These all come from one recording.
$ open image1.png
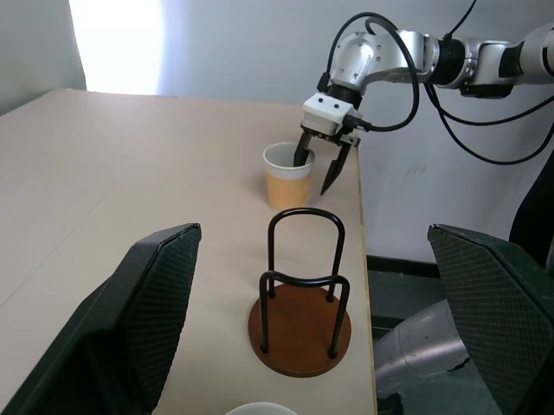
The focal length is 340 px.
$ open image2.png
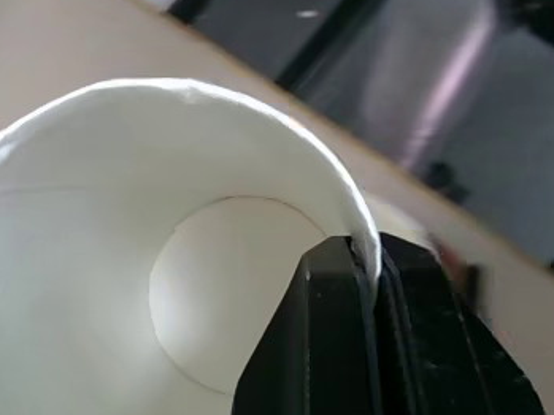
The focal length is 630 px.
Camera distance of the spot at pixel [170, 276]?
I'd estimate 15 cm.
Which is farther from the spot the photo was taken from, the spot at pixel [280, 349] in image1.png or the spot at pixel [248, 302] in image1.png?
That would be the spot at pixel [248, 302] in image1.png.
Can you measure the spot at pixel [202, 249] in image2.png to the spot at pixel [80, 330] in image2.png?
Somewhere around 4 cm.
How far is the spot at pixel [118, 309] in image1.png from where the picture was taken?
Estimated at 6 cm.
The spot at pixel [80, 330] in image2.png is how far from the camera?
I'd say 12 cm.
